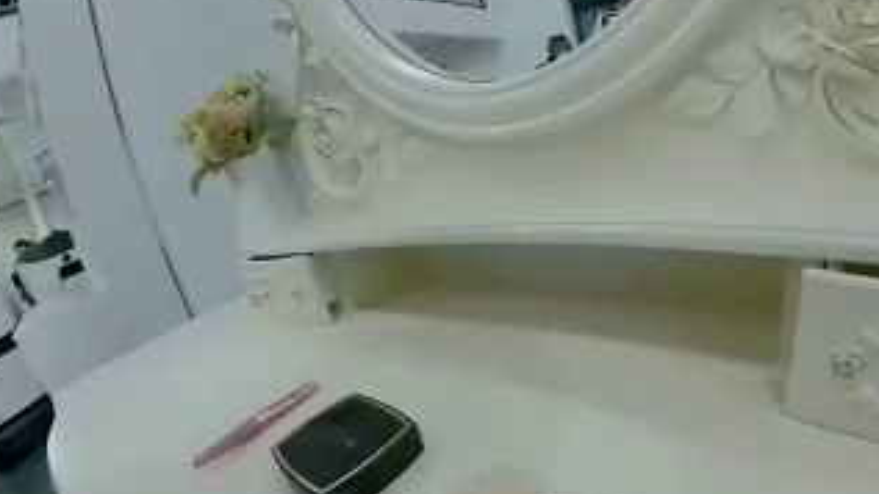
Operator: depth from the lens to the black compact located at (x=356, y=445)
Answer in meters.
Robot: About 0.20 m.
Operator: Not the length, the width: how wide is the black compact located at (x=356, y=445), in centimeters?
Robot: About 6 cm.
